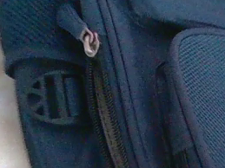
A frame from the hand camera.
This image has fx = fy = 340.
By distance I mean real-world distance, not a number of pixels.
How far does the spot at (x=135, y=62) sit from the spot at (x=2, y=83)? 9.4 centimetres
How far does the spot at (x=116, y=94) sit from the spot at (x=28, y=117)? 5.2 centimetres
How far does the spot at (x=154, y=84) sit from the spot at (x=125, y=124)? 3.1 centimetres
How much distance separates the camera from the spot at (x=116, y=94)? 17.5 centimetres
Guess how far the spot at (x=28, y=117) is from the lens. 19.0 centimetres
